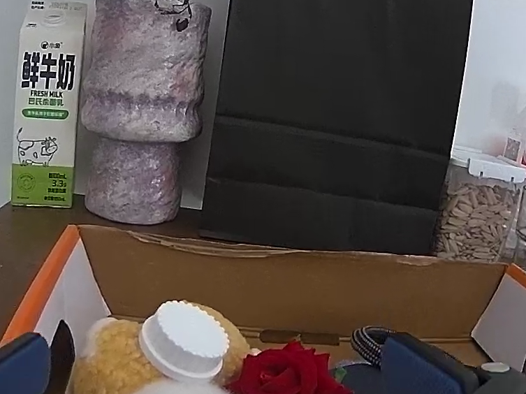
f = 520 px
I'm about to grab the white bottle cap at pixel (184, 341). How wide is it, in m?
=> 0.04 m
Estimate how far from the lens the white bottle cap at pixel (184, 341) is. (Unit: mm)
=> 221 mm
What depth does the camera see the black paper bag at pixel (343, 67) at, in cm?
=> 51 cm
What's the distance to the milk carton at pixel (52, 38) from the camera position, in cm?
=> 52 cm
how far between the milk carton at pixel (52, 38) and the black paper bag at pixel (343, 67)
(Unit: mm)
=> 310 mm
